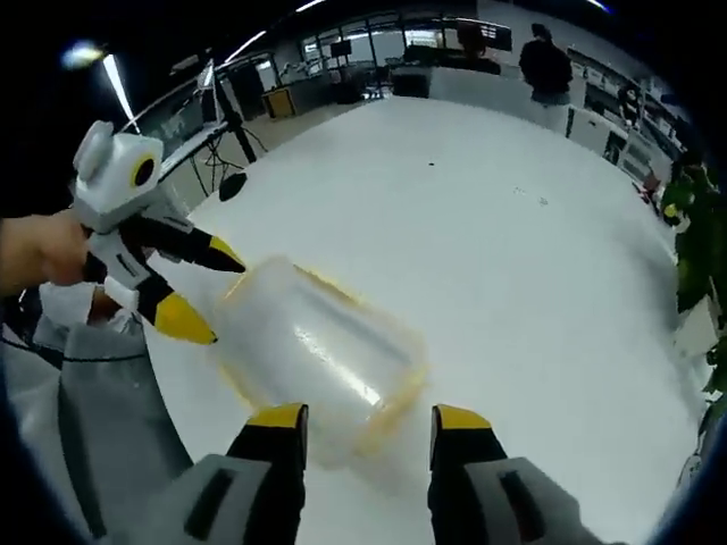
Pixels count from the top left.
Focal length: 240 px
Q1. please estimate depth for the surface at x=215, y=295
Use cm.
A1. About 30.7cm

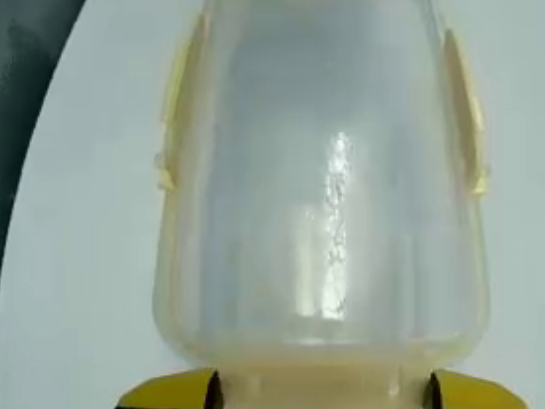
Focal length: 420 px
Q2. please estimate depth for the surface at x=149, y=222
Use cm.
A2. About 24.5cm

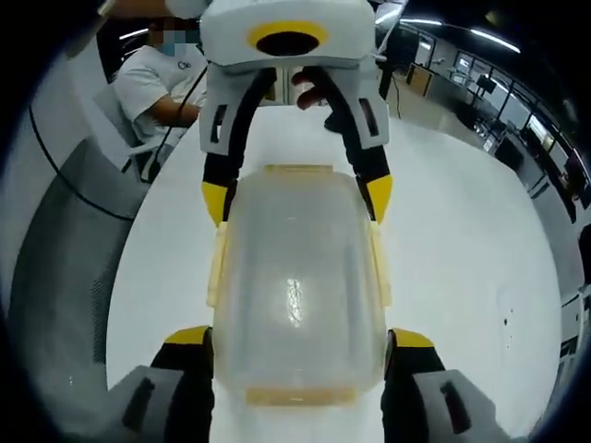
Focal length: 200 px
Q3. please estimate depth for the surface at x=343, y=188
Use cm.
A3. About 18.8cm

